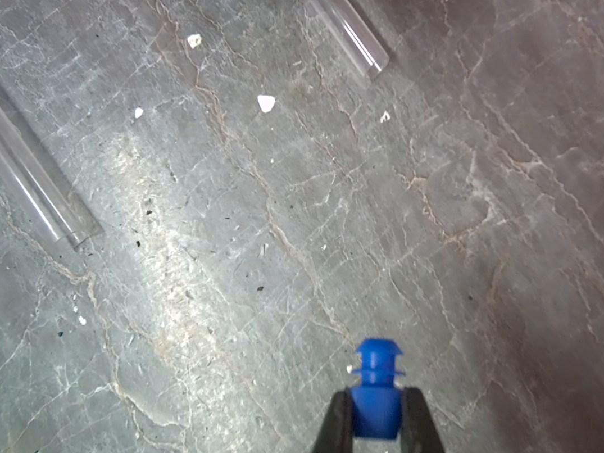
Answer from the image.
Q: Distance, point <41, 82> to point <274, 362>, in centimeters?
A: roughly 18 centimetres
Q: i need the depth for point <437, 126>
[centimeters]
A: roughly 18 centimetres
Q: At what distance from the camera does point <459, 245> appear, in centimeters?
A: roughly 17 centimetres
